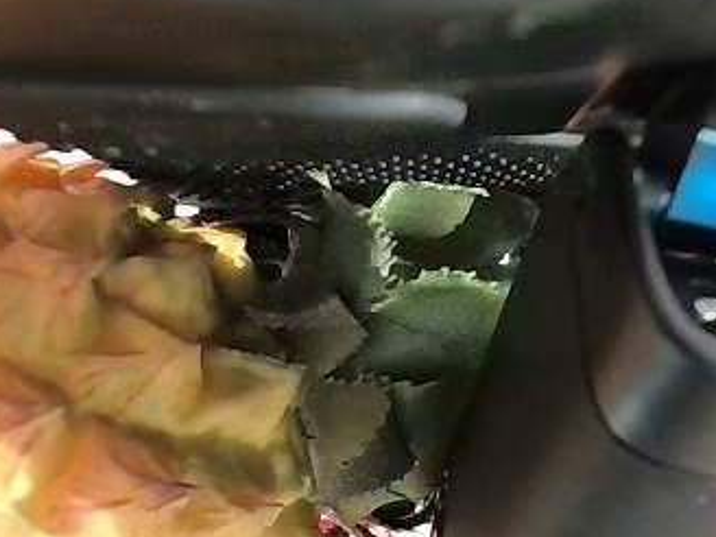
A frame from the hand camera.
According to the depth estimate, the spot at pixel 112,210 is 79 millimetres from the camera.
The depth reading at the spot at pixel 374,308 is 81 millimetres.
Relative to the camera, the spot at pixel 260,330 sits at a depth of 79 millimetres.
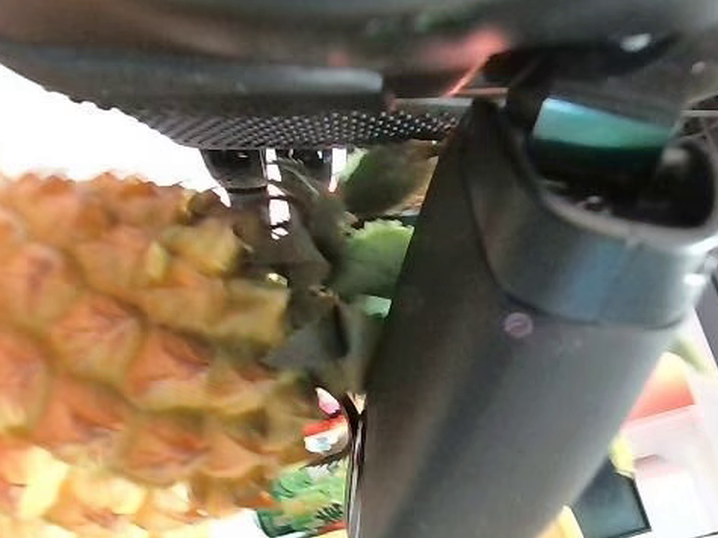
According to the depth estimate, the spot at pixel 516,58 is 53 millimetres from the camera.
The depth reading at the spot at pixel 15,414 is 61 millimetres.
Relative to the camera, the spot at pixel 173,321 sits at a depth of 64 millimetres.
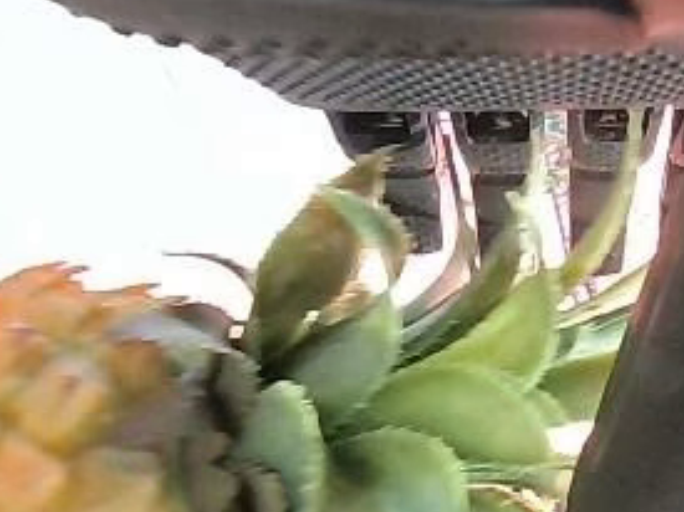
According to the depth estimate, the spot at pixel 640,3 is 53 millimetres from the camera.
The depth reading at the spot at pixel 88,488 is 118 millimetres.
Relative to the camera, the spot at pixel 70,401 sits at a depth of 123 millimetres.
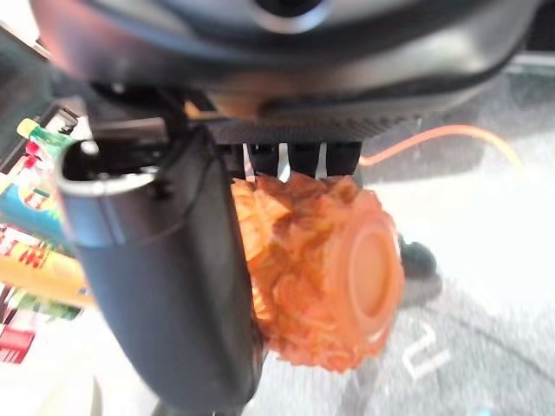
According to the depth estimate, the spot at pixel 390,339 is 153 millimetres from the camera.
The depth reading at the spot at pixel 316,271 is 84 millimetres.
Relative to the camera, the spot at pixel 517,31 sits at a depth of 45 millimetres.
